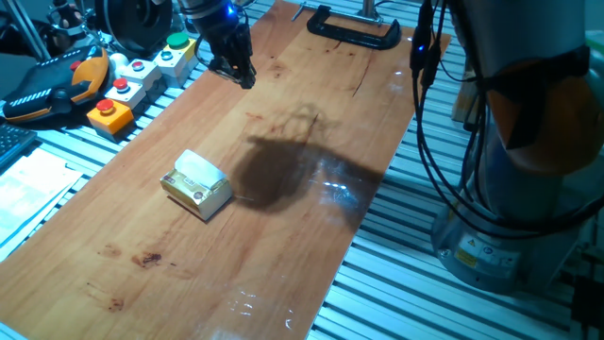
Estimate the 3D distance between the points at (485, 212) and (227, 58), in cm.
50.5
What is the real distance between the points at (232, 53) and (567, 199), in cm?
59.7
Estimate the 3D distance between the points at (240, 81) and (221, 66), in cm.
7.8
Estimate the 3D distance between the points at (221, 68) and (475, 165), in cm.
45.6
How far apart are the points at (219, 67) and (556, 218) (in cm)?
59.3
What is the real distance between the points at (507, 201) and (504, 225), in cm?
3.7
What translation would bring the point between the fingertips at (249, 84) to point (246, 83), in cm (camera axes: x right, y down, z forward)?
-0.3, 0.2, -1.9
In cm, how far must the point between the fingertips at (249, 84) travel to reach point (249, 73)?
2.5
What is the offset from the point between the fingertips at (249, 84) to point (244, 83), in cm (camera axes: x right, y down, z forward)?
-0.6, 0.3, -2.5
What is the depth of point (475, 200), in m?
0.69
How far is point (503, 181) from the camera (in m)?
0.67
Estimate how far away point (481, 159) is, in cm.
69.3
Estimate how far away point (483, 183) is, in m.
0.68
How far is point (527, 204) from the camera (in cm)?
65.0
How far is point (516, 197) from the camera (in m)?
0.65
